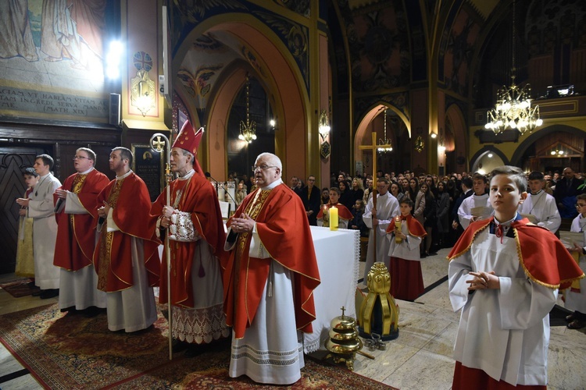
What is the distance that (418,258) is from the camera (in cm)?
544

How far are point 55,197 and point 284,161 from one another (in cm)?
741

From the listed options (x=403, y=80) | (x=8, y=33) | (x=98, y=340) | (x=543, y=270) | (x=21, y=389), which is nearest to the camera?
(x=543, y=270)

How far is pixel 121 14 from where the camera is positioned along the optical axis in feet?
23.0

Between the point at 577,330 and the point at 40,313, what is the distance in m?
6.12

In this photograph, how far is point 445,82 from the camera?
1828cm

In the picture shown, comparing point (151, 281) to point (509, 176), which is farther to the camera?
point (151, 281)

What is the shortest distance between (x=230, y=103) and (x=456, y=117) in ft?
38.2

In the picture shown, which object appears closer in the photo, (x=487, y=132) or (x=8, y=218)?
(x=8, y=218)

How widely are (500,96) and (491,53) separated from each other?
511cm

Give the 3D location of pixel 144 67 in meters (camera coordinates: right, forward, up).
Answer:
(-2.70, 7.32, 2.32)

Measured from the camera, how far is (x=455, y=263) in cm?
244

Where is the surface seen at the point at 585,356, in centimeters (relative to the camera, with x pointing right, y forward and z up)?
(263, 364, -145)

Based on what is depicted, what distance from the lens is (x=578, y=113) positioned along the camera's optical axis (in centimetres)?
1822

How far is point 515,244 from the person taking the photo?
7.18 feet

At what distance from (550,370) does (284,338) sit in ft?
7.49

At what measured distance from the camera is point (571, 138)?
66.3 feet

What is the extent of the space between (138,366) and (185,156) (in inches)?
73.9

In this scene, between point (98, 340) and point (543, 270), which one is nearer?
point (543, 270)

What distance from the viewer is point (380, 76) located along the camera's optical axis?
1792cm

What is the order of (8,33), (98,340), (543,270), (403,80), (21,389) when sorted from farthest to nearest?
(403,80)
(8,33)
(98,340)
(21,389)
(543,270)

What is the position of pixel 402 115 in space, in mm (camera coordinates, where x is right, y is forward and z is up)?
(4805, 17688, 3471)

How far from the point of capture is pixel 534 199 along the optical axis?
5.45m
